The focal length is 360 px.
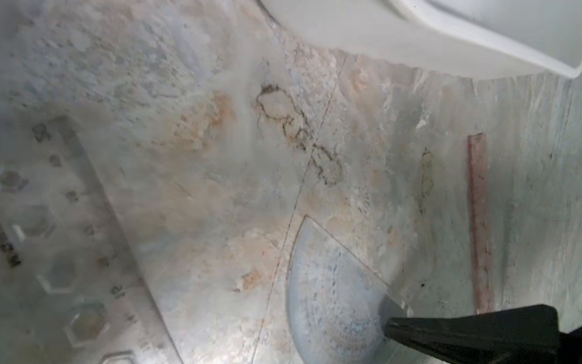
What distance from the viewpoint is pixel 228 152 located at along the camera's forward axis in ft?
0.458

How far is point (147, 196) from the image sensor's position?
122 mm

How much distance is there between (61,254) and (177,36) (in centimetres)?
7.4

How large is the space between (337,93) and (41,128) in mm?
118

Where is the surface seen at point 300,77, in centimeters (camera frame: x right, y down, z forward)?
(0.5, -4.3, 16.1)

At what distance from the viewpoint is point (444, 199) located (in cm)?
23.9

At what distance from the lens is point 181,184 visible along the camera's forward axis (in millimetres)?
129

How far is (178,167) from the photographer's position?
0.420ft

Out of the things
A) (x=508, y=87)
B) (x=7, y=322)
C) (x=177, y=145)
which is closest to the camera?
(x=7, y=322)

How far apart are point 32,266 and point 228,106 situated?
77 mm

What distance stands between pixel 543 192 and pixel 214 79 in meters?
0.376

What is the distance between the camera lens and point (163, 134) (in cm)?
12.5

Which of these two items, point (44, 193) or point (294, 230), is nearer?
point (44, 193)

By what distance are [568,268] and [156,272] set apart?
50.9cm

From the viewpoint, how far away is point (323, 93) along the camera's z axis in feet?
0.555

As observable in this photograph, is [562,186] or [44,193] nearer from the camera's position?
[44,193]

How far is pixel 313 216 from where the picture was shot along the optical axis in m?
0.166

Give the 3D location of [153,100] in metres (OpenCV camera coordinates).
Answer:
(-0.045, -0.025, 0.123)

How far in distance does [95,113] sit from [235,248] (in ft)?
0.209

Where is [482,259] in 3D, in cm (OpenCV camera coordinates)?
(15.5, 5.9, 27.8)

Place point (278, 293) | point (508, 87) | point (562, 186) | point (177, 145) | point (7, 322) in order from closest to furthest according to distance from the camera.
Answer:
1. point (7, 322)
2. point (177, 145)
3. point (278, 293)
4. point (508, 87)
5. point (562, 186)

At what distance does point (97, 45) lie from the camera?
0.371ft

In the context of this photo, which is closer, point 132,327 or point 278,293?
point 132,327
